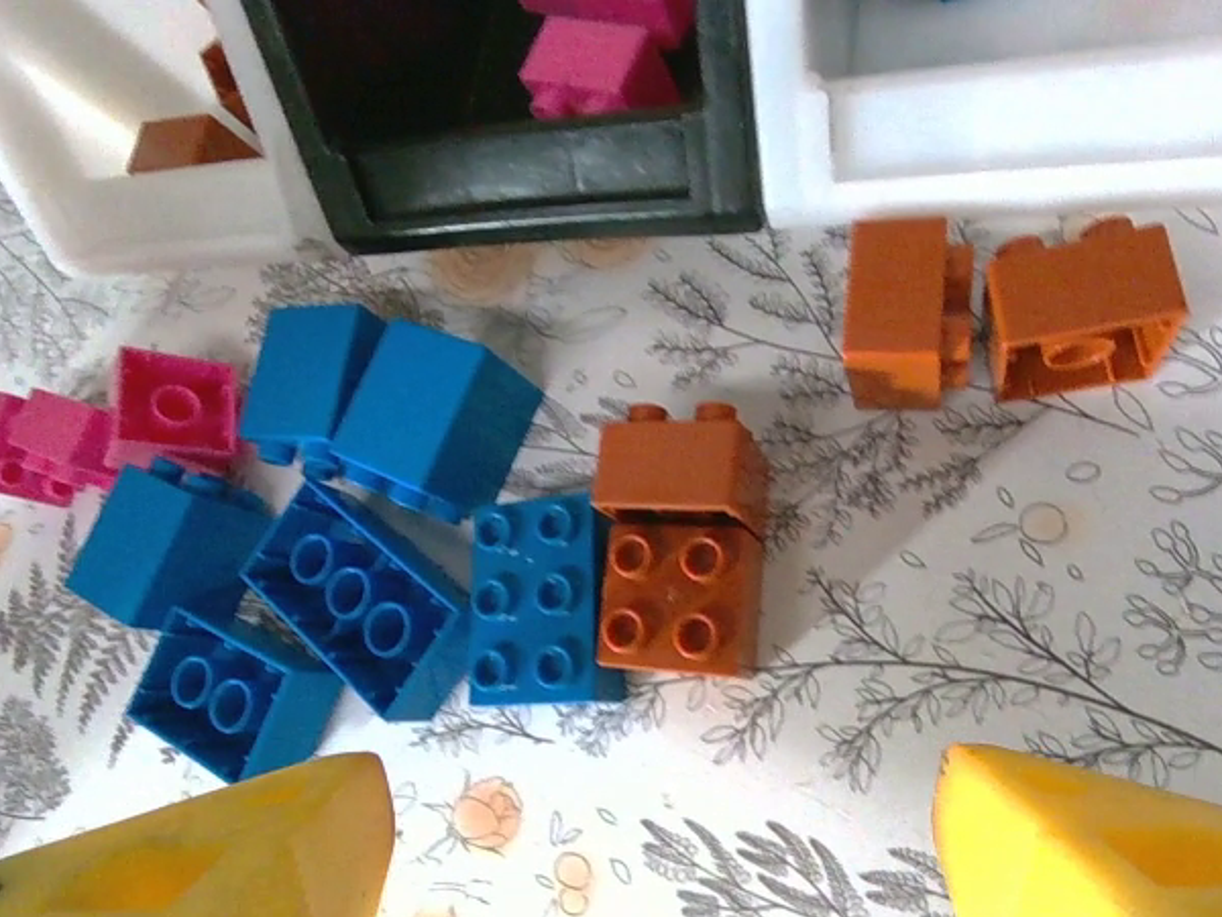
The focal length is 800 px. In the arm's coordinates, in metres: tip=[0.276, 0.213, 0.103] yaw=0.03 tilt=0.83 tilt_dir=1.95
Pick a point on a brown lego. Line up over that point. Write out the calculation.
Brown lego: at (681, 563)
Going straight down, the gripper lands at: (805, 775)
Error right in the image ~ -0.019 m
Error up in the image ~ 0.044 m
Image right, in the arm's axes = (cos(yaw), sin(yaw)) = (cos(0.03), sin(0.03)) = (1.000, 0.030)
Image up, in the arm's axes = (-sin(yaw), cos(yaw)) = (-0.030, 1.000)
Move = error right * image right + error up * image up = -0.019 * (1.000, 0.030) + 0.044 * (-0.030, 1.000) = (-0.020, 0.043) m
New position = tip + move = (0.276, 0.213) + (-0.020, 0.043) = (0.256, 0.256) m
Length of the move = sqrt((-0.020)**2 + 0.043**2) = 0.047 m
Already lined up (within 0.02 m)? 0.047 >= 0.02, so no
